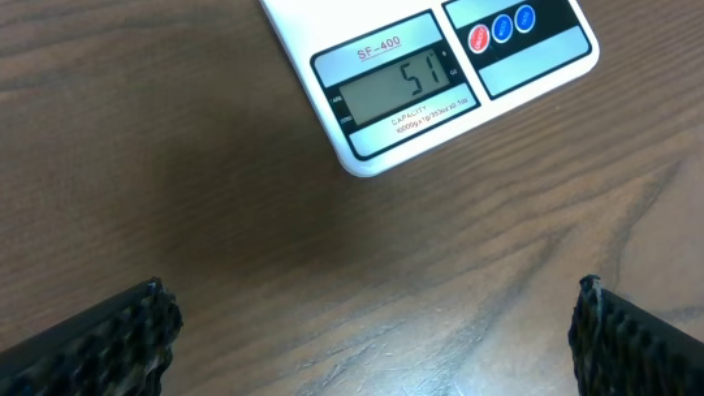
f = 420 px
State the lateral offset of the scale at pixel [431, 25] with respect to the gripper tips.
[A] right: 0.027 metres
[B] left: 0.027 metres
-> A
Please estimate how far the scale at pixel [431, 25] lies ahead of the gripper tips along its pointing axis.
[A] 0.147 metres
[B] 0.085 metres
-> A
